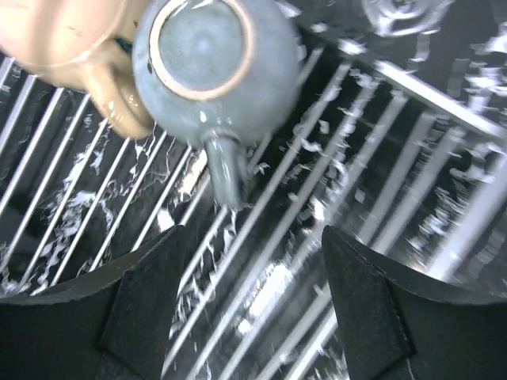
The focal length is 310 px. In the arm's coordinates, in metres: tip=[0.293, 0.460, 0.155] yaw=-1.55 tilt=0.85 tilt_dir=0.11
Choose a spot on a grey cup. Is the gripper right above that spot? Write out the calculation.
Grey cup: at (215, 61)
Spot straight below the gripper: (269, 210)
Offset right in the picture ≈ -0.018 m
Offset up in the picture ≈ 0.084 m
Picture right, in the arm's axes = (cos(yaw), sin(yaw)) = (cos(-1.55), sin(-1.55)) = (0.021, -1.000)
Picture up, in the arm's axes = (-sin(yaw), cos(yaw)) = (1.000, 0.021)
Move = offset right × picture right + offset up × picture up = -0.018 × (0.021, -1.000) + 0.084 × (1.000, 0.021) = (0.084, 0.020) m
Goal = tip + move = (0.293, 0.460) + (0.084, 0.020) = (0.377, 0.480) m
Distance to move = √(0.084² + 0.020²) = 0.086 m
Lined up (within 0.02 m)? 0.086 ≥ 0.02, so no
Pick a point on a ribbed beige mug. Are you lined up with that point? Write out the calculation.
Ribbed beige mug: at (62, 39)
Spot straight below the gripper: (269, 210)
Offset right in the picture ≈ -0.104 m
Offset up in the picture ≈ 0.102 m
Picture right, in the arm's axes = (cos(yaw), sin(yaw)) = (cos(-1.55), sin(-1.55)) = (0.021, -1.000)
Picture up, in the arm's axes = (-sin(yaw), cos(yaw)) = (1.000, 0.021)
Move = offset right × picture right + offset up × picture up = -0.104 × (0.021, -1.000) + 0.102 × (1.000, 0.021) = (0.100, 0.106) m
Goal = tip + move = (0.293, 0.460) + (0.100, 0.106) = (0.393, 0.566) m
Distance to move = √(0.100² + 0.106²) = 0.146 m
Lined up (within 0.02 m)? 0.146 ≥ 0.02, so no
